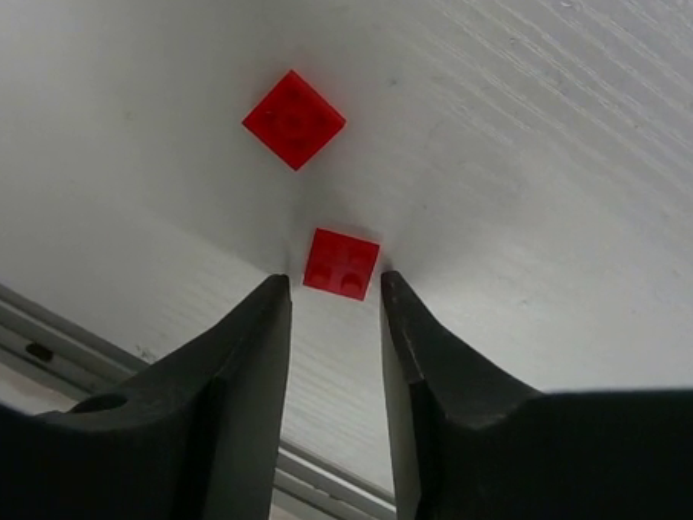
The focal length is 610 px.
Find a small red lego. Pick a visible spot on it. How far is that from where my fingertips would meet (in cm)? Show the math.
Where the fingertips would meet: at (335, 286), depth ≈ 14.9 cm
Small red lego: at (294, 120), depth ≈ 12.9 cm
Forward = object depth - fingertip depth = 12.9 - 14.9 = -2.0 cm
Right of the fingertips ≈ -0.8 cm
Down from the fingertips ≈ -3.8 cm
Total distance = √(forward² + right² + down²) = √((-2.0)² + (-0.8)² + (-3.8)²) = 4.4 cm
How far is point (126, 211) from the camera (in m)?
0.150
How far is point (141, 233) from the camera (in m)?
0.153
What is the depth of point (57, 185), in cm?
14.9
